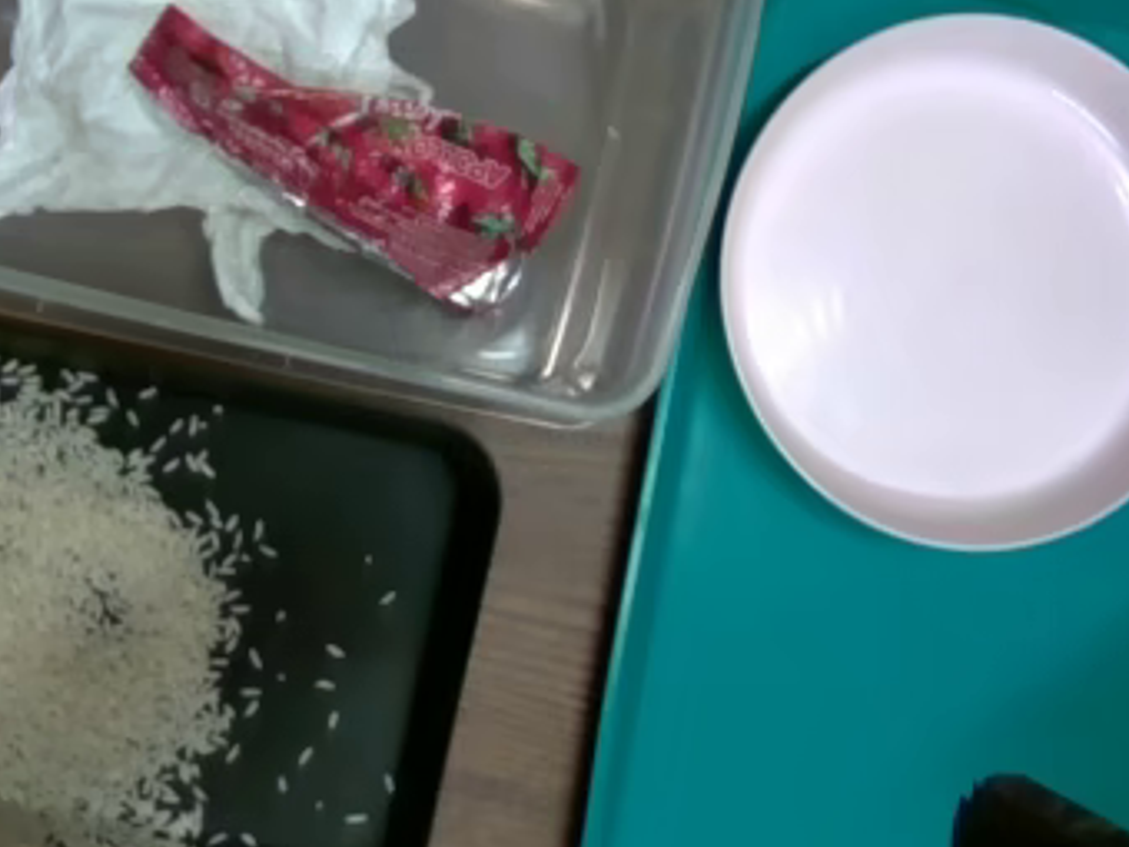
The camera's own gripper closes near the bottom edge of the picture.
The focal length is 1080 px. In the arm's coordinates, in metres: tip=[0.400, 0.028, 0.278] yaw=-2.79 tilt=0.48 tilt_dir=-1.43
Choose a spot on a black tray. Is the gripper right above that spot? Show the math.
Black tray: pixel (370, 486)
Where the gripper would land: (356, 542)
Error right in the picture: about 0.004 m
Error up in the picture: about 0.019 m
Picture right, in the arm's axes = (cos(yaw), sin(yaw)) = (cos(-2.79), sin(-2.79)) = (-0.939, -0.344)
Picture up, in the arm's axes = (-sin(yaw), cos(yaw)) = (0.344, -0.939)
Move = error right * picture right + error up * picture up = 0.004 * (-0.939, -0.344) + 0.019 * (0.344, -0.939) = (0.003, -0.019) m
Goal = tip + move = (0.400, 0.028) + (0.003, -0.019) = (0.403, 0.009) m
Length of the move = sqrt(0.003^2 + (-0.019)^2) = 0.019 m
Lined up (within 0.02 m)? 0.019 < 0.02, so yes
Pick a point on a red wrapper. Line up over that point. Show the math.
Red wrapper: pixel (446, 194)
Where the gripper would land: (356, 542)
Error right in the picture: about 0.025 m
Error up in the picture: about 0.112 m
Picture right, in the arm's axes = (cos(yaw), sin(yaw)) = (cos(-2.79), sin(-2.79)) = (-0.939, -0.344)
Picture up, in the arm's axes = (-sin(yaw), cos(yaw)) = (0.344, -0.939)
Move = error right * picture right + error up * picture up = 0.025 * (-0.939, -0.344) + 0.112 * (0.344, -0.939) = (0.015, -0.114) m
Goal = tip + move = (0.400, 0.028) + (0.015, -0.114) = (0.415, -0.086) m
Length of the move = sqrt(0.015^2 + (-0.114)^2) = 0.115 m
Lined up before the move (within 0.02 m)? 0.115 >= 0.02, so no
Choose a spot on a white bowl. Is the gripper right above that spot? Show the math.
White bowl: pixel (977, 250)
Where the gripper would land: (356, 542)
Error right in the picture: about 0.223 m
Error up in the picture: about 0.107 m
Picture right, in the arm's axes = (cos(yaw), sin(yaw)) = (cos(-2.79), sin(-2.79)) = (-0.939, -0.344)
Picture up, in the arm's axes = (-sin(yaw), cos(yaw)) = (0.344, -0.939)
Move = error right * picture right + error up * picture up = 0.223 * (-0.939, -0.344) + 0.107 * (0.344, -0.939) = (-0.173, -0.177) m
Goal = tip + move = (0.400, 0.028) + (-0.173, -0.177) = (0.227, -0.149) m
Length of the move = sqrt((-0.173)^2 + (-0.177)^2) = 0.248 m
Lined up (within 0.02 m)? 0.248 >= 0.02, so no
